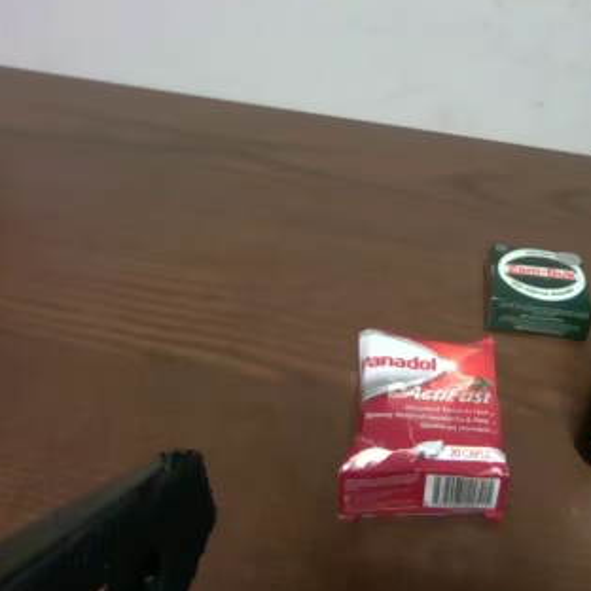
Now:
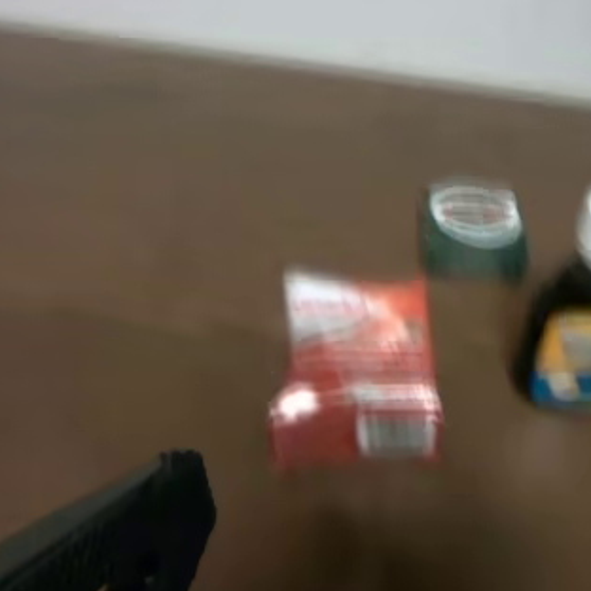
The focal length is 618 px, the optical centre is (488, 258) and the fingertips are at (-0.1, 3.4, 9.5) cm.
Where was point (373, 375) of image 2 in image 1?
[442, 433]
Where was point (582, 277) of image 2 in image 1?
out of view
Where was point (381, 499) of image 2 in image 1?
[445, 556]
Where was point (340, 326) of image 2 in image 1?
[410, 382]
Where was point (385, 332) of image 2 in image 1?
[454, 390]
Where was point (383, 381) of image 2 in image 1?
[452, 440]
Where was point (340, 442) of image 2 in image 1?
[407, 498]
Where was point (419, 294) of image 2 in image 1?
[488, 353]
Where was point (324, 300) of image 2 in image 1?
[395, 355]
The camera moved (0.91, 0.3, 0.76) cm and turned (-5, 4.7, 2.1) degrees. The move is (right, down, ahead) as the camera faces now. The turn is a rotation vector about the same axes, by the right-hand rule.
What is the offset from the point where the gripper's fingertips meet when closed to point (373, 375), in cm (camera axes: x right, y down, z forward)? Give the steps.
Match in image 1: (442, 433)
Lens distortion: small
Corrected for the turn = (442, 433) rotated by (5, -4.7, -2.1) degrees = (397, 380)
Disparity in x = 397 - 373 = 24 px
Pixels from centre = 397 - 488 = -91 px
Depth = (focal length × move right - pixels from centre × move ahead) / disparity = (618 × 0.91 - (-91) × 0.76) / 24 = (562.38 - (-69.16)) / 24 = 631.54 / 24 = 26.3 cm
Right of the camera = (x - centre x) × depth / focal length = (373 - 488) × 26.3 / 618 = -4.9 cm
Down from the camera = (y - centre y) × depth / focal length = (375 - 258) × 26.3 / 618 = 5.0 cm
Offset = (right, down, depth) - fingertips = (-4.9, 5.0, 26.3) - (-0.1, 3.4, 9.5) = (-4.8, 1.6, 16.8) cm
Would closing now pinch that exact spot? no
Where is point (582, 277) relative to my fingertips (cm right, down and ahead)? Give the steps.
Match in image 1: out of view, so can't triangulate
Estimated depth ≈ 25.5 cm
Right of the camera = (x - centre x) × depth / focal length = (582 - 488) × 25.5 / 618 = 3.9 cm
Down from the camera = (y - centre y) × depth / focal length = (277 - 258) × 25.5 / 618 = 0.8 cm
Offset = (right, down, depth) - fingertips = (3.9, 0.8, 25.5) - (-0.1, 3.4, 9.5) = (4.0, -2.6, 16.0) cm
Would closing now pinch that exact spot? no
